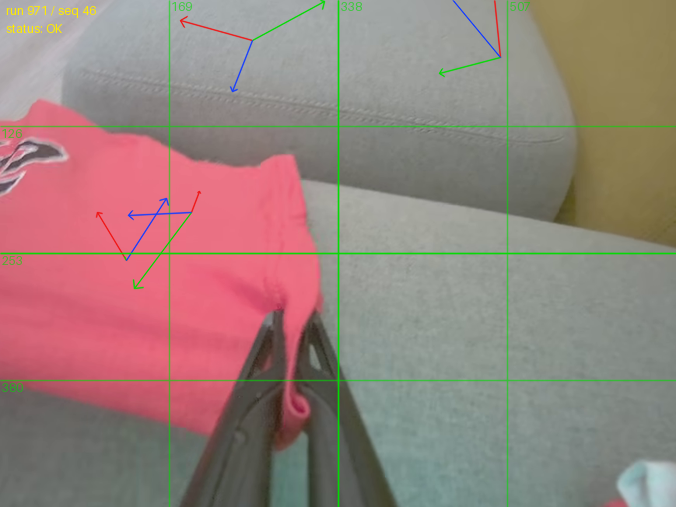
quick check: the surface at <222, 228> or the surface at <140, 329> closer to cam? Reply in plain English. That would be the surface at <140, 329>.
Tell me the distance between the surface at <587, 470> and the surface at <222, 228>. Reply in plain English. roughly 17.6 cm
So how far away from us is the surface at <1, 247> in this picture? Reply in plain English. About 13.8 cm from the camera.
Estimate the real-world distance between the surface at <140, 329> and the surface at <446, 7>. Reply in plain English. It's about 50.8 cm.
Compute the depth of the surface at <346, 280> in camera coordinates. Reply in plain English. About 19.3 cm.
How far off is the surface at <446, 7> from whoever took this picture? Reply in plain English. Looks like 48.2 cm.
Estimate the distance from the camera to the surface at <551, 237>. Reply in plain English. Roughly 26.4 cm from the viewpoint.
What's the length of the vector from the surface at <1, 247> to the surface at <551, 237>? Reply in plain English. My estimate is 29.9 cm.
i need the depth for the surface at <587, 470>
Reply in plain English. The depth is 15.0 cm.
